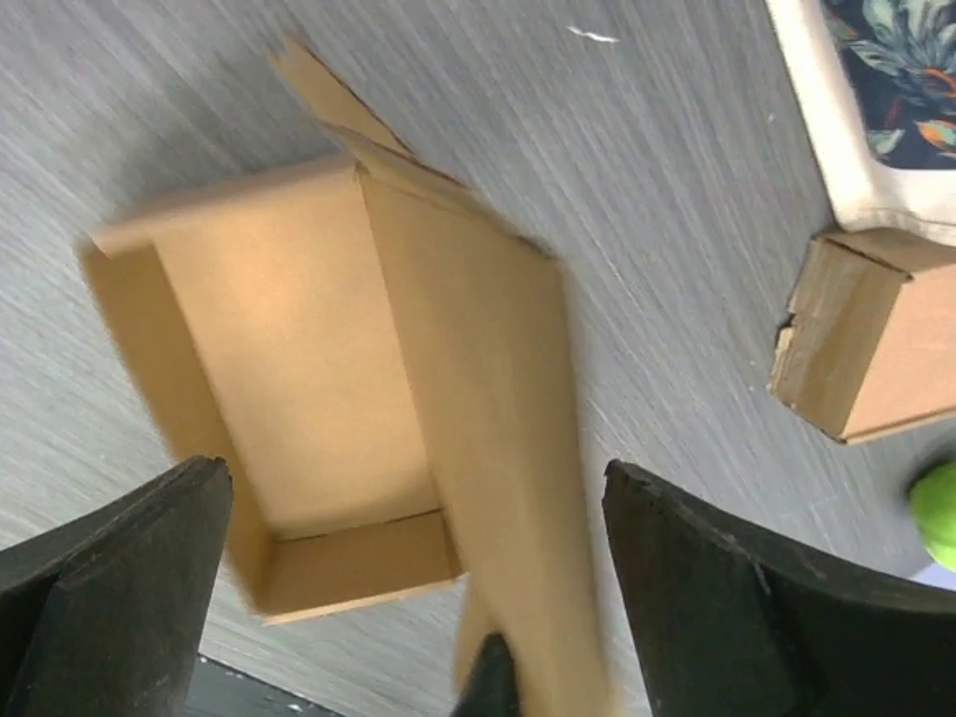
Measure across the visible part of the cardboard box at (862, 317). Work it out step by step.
Physical size ≈ 12.2 cm
Edge pixels: (862, 233), (862, 439)
Size in the image = 439 − 233 = 206 px
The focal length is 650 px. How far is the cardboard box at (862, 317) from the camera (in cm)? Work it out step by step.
Depth = focal length × physical size / size in the image = 650 × 12.2 / 206 = 38.5 cm
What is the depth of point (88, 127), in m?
0.23
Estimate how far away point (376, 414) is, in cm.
31.7
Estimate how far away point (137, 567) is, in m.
0.10
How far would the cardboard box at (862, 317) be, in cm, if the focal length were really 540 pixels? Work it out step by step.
Depth = focal length × physical size / size in the image = 540 × 12.2 / 206 = 32.0 cm
